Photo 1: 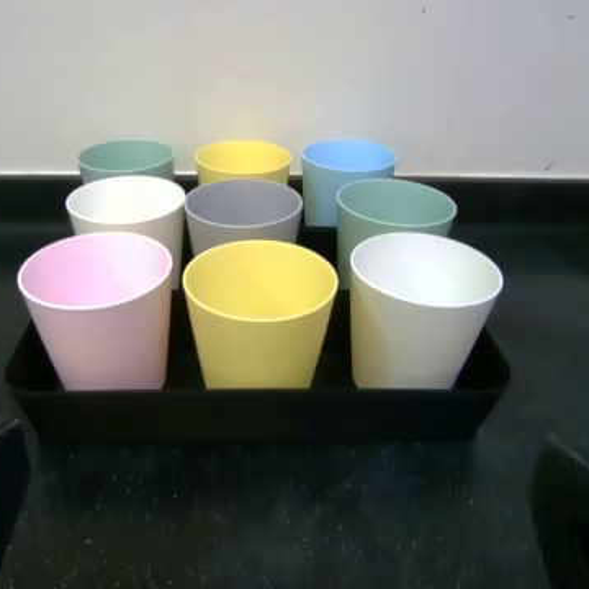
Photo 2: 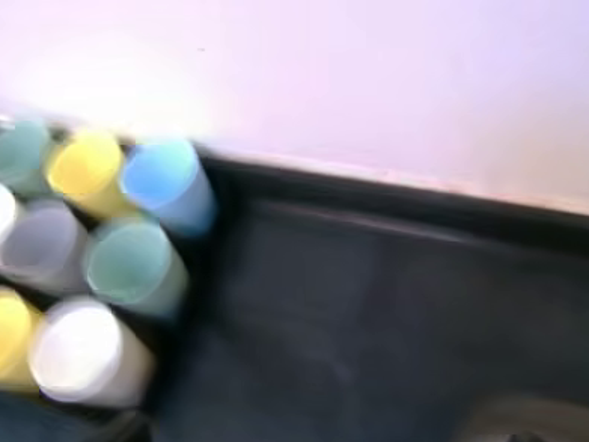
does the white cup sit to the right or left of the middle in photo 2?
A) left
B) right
A) left
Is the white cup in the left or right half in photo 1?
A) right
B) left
A) right
